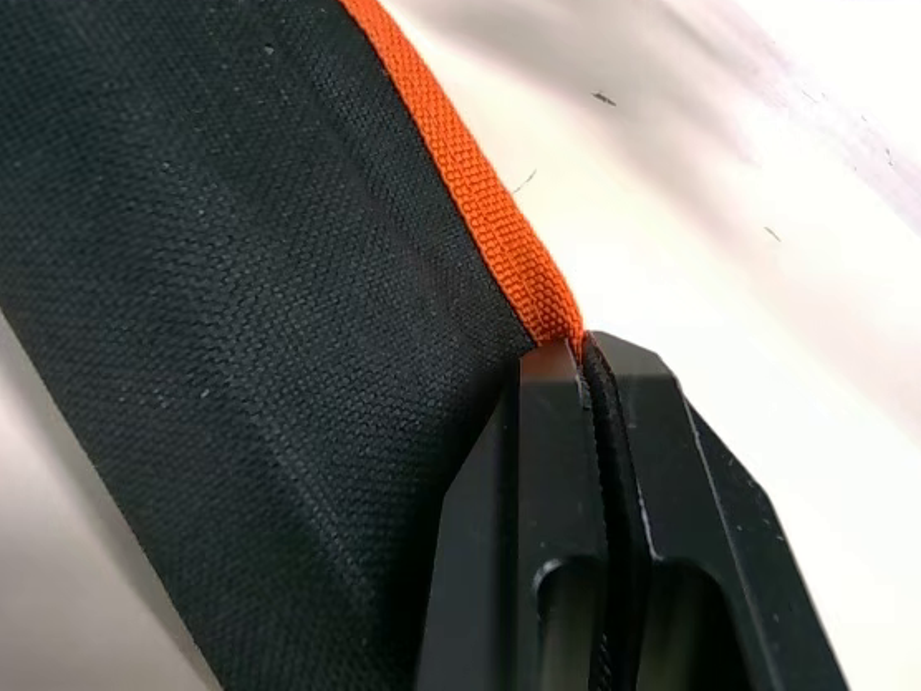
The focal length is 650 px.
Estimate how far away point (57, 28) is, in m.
0.079
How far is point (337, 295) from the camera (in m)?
0.084
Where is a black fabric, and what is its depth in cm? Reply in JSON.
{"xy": [207, 227], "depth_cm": 7.8}
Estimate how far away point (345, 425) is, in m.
0.077
